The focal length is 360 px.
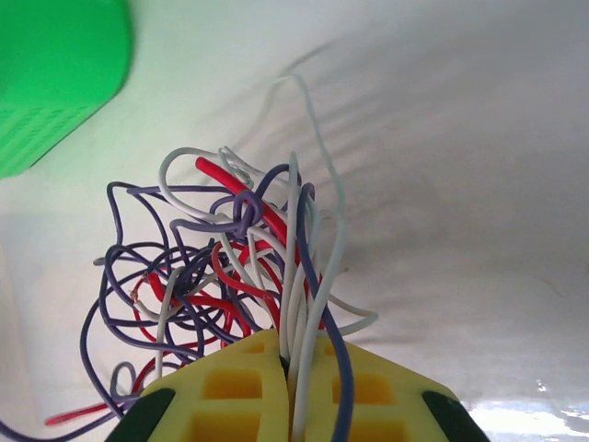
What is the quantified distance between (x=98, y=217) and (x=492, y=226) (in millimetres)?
239

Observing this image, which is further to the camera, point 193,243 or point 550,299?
point 193,243

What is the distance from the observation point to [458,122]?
117mm

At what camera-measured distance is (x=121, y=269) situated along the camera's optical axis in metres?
0.24

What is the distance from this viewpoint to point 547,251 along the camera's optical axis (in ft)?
0.35

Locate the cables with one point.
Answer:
(230, 267)

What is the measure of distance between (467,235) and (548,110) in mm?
43

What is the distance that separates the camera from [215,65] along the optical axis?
0.574ft

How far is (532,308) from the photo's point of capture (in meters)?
0.11

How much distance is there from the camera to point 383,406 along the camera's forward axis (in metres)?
0.06

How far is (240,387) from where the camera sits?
2.80 inches

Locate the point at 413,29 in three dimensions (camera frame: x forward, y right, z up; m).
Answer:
(0.122, 0.041, 0.065)

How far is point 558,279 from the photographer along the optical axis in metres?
0.10

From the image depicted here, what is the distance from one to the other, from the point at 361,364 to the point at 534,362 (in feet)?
0.23

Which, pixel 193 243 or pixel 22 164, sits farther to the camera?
pixel 22 164

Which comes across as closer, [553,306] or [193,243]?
[553,306]

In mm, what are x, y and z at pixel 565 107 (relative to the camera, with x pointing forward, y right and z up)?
(101, 77, 32)

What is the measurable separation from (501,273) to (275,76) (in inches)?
4.55
